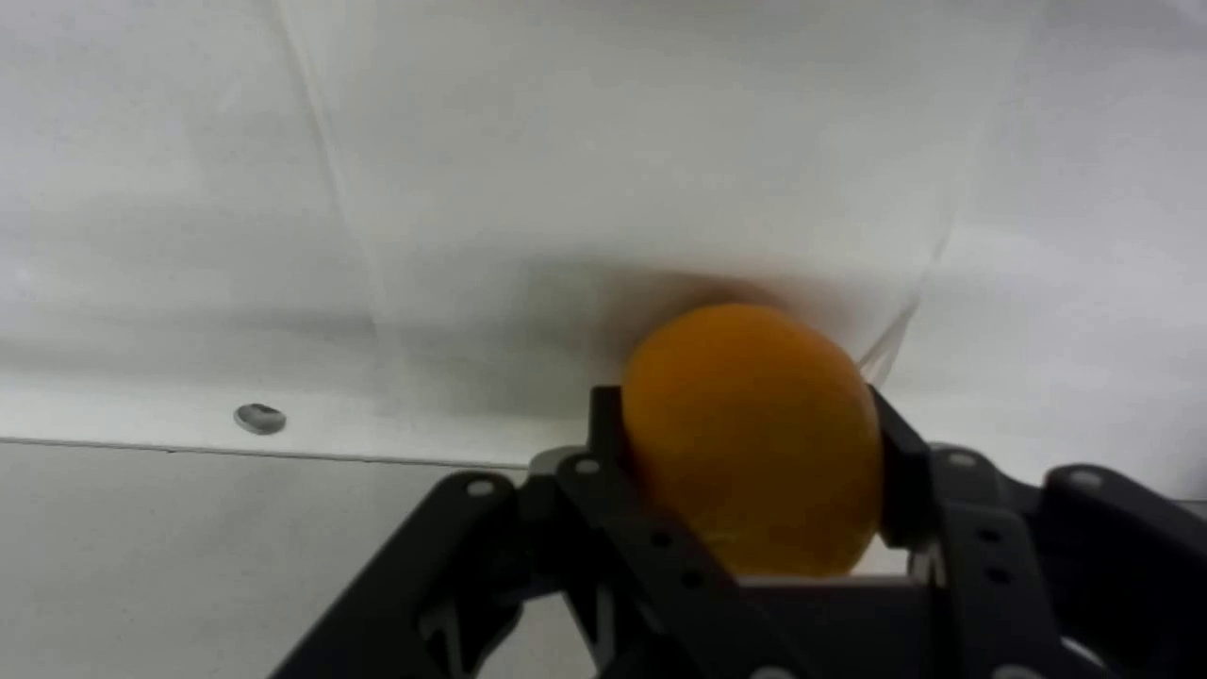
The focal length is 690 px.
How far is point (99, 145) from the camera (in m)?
0.13
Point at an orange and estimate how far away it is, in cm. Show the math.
Pixel: (753, 423)
Opposite edges: (630, 439), (880, 439)
Apparent size = 880 - 630 = 250 px
Real size ≈ 4.9 cm
Depth = focal length × real size / apparent size = 690 × 4.9 / 250 = 13.5 cm
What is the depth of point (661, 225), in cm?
14.7
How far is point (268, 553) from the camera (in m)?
0.17
